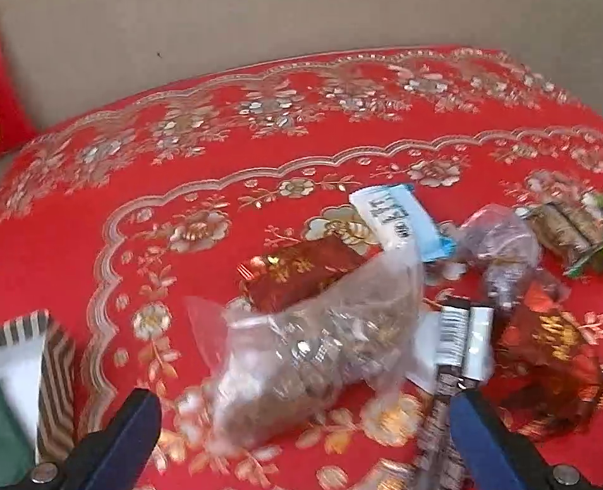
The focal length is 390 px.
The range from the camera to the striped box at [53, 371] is 17.5 cm.
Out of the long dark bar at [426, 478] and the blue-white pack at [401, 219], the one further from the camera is the blue-white pack.
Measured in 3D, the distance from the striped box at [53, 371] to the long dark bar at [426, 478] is 19.8 cm.
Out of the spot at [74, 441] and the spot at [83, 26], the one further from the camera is the spot at [83, 26].
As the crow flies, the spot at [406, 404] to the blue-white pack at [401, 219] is 11.7 cm.
